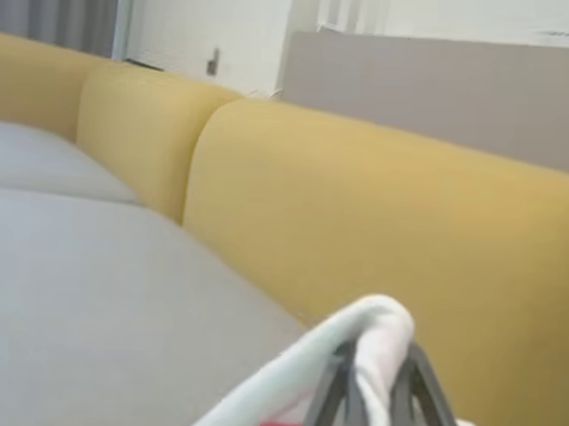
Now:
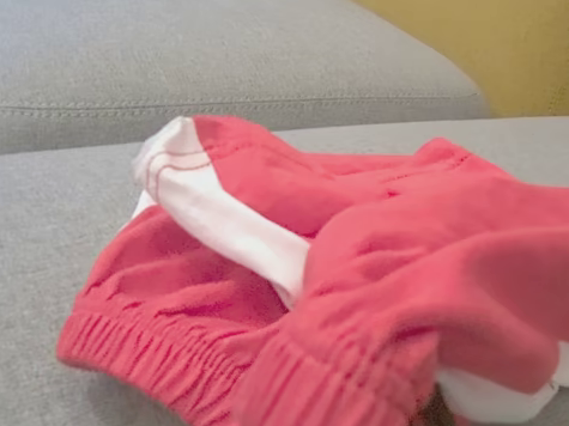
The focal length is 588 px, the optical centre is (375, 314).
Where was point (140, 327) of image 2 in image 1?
out of view
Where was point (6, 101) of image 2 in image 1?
out of view
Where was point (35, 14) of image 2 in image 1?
[1, 400]
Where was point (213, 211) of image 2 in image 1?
out of view
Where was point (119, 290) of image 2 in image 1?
out of view
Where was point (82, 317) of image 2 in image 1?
out of view
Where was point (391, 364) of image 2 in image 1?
out of view
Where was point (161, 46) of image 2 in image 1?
out of view
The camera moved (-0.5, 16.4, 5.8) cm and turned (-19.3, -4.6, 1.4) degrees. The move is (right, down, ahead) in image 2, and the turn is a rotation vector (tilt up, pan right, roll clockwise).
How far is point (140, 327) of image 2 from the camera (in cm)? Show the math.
Match in image 1: out of view, so can't triangulate
Depth ≈ 14.7 cm
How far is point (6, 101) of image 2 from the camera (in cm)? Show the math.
Match in image 1: out of view, so can't triangulate
Depth ≈ 42.6 cm
